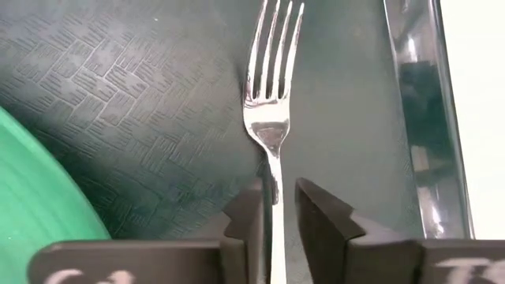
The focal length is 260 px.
am I lined up on the fork at (x=271, y=102) to within 18 mm
=> no
From the fingertips, how far forward (along the gripper axis) is the fork at (x=271, y=102) in mm? Reply in plain English.
=> For the fingertips to be even with the fork at (x=271, y=102), the arm must advance 35 mm.
